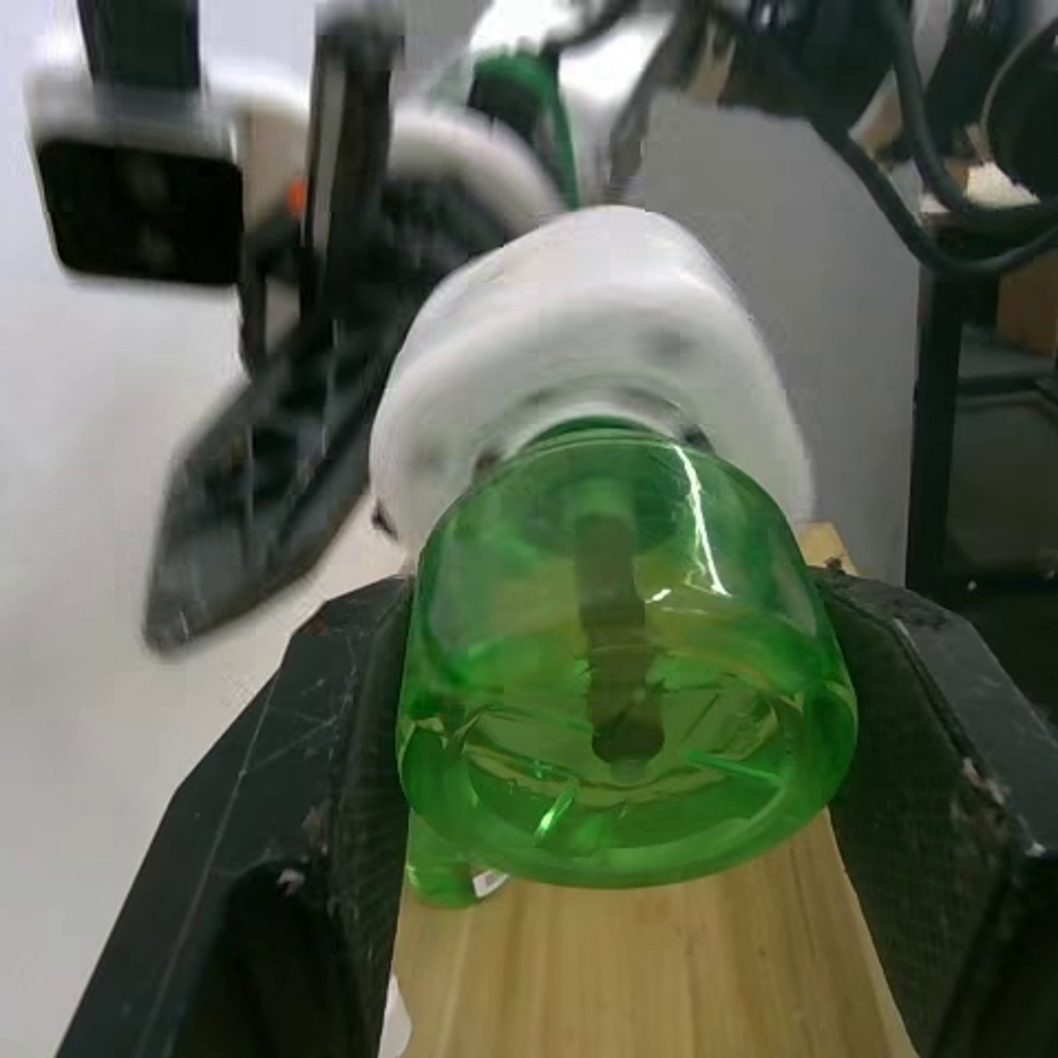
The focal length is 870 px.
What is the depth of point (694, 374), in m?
0.10
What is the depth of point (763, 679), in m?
0.07
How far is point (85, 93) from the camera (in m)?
0.17
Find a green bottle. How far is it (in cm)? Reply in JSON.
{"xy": [630, 716], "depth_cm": 7.5}
